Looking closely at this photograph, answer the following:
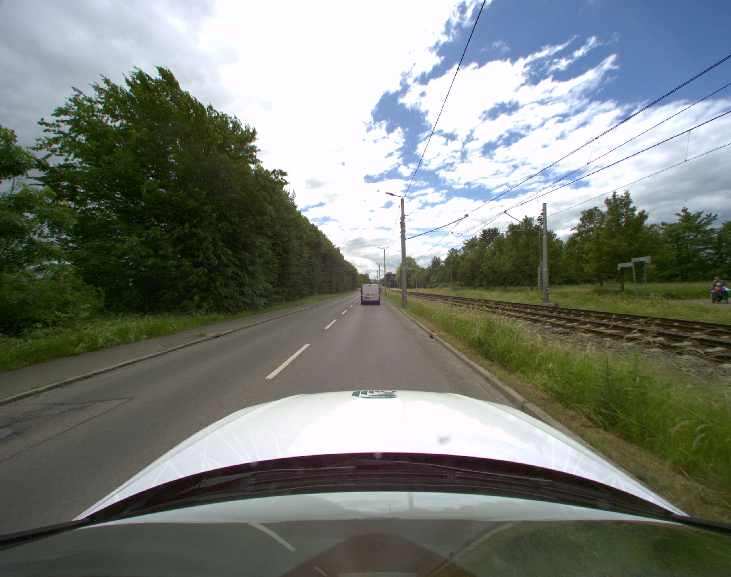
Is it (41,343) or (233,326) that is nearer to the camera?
(41,343)

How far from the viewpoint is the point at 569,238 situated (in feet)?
123

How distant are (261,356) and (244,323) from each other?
770 cm

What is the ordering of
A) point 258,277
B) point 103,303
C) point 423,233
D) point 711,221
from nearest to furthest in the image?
1. point 103,303
2. point 258,277
3. point 423,233
4. point 711,221

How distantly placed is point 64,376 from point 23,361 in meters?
1.52

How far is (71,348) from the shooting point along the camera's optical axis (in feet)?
22.1

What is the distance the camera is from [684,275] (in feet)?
146

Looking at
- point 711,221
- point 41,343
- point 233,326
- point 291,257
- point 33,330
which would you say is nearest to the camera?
point 41,343

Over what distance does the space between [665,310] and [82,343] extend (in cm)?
2269

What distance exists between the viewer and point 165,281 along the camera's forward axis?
13.4 meters

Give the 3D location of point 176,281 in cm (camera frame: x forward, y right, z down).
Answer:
(1376, -974, -26)

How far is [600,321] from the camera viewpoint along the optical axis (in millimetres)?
11180

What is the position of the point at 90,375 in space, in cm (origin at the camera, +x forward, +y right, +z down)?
(531, -544, 171)

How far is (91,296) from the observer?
380 inches

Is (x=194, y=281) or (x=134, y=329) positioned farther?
(x=194, y=281)

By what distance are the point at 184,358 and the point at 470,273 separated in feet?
180

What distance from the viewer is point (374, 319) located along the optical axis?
44.6ft

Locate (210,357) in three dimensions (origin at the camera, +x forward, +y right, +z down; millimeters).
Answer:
(6659, -3894, 1687)

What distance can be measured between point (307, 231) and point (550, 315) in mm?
29276

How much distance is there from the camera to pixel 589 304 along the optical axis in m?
19.2

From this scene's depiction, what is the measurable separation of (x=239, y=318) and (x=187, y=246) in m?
4.48

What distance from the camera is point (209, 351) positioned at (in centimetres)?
726

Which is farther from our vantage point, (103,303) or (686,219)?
(686,219)
